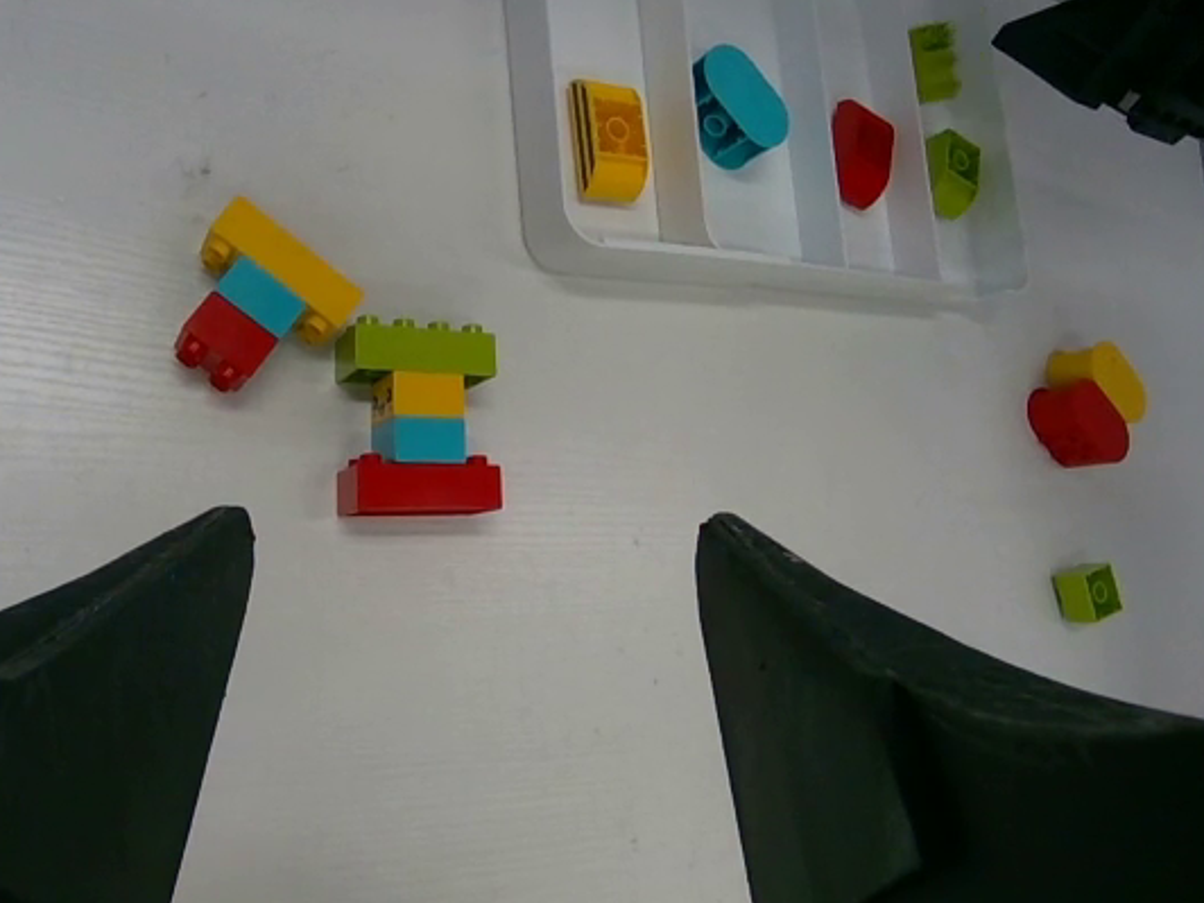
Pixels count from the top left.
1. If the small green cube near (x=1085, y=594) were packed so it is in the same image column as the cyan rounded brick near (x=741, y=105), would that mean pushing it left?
yes
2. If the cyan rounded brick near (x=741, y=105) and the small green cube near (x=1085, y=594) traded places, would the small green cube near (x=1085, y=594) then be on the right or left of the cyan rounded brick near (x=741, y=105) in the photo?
left
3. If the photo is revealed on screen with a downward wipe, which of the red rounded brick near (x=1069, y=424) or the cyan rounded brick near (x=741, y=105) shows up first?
the cyan rounded brick
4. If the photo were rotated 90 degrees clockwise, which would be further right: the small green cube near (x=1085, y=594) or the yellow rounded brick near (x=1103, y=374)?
the yellow rounded brick
